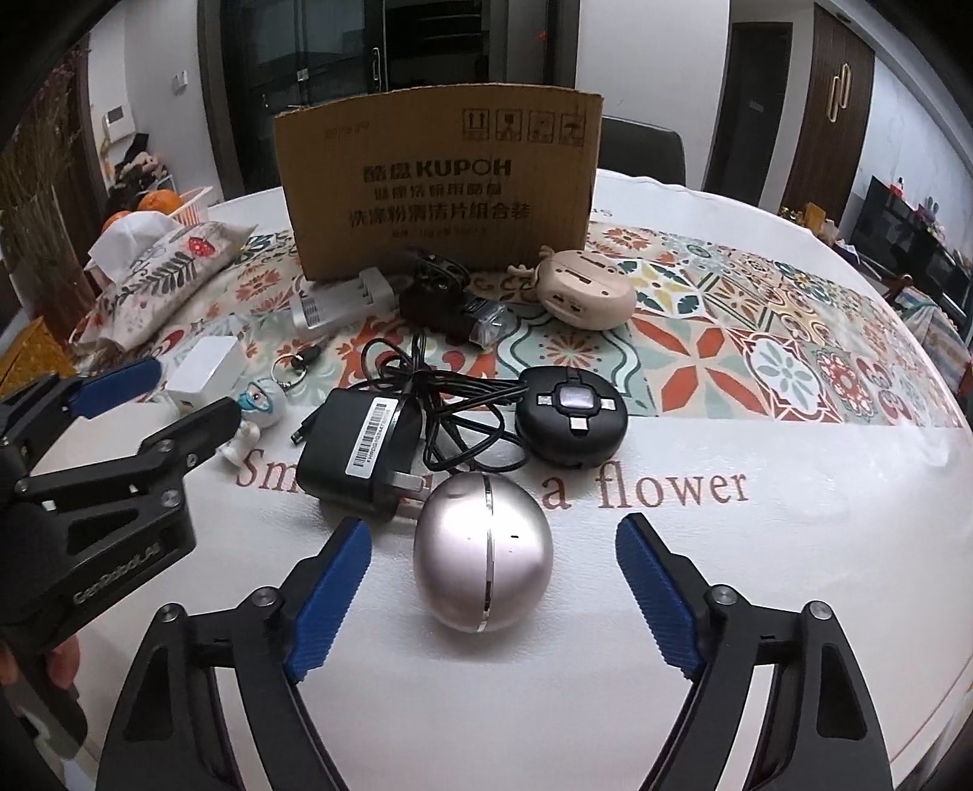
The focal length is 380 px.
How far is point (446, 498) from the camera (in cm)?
13.4
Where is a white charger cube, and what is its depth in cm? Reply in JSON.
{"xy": [214, 364], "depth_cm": 18.9}
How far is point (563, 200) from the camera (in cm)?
22.7
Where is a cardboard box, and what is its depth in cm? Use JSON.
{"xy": [471, 174], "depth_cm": 21.1}
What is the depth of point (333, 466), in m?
0.140
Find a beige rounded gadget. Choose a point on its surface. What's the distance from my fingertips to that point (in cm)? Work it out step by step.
Where the fingertips would meet: pixel (494, 522), depth ≈ 12.9 cm
Beige rounded gadget: pixel (484, 547), depth ≈ 12.0 cm
Forward = object depth - fingertip depth = 12.0 - 12.9 = -0.9 cm
Right of the fingertips ≈ -0.3 cm
Down from the fingertips ≈ 0.6 cm
Distance = √(forward² + right² + down²) = √((-0.9)² + (-0.3)² + 0.6²) = 1.1 cm
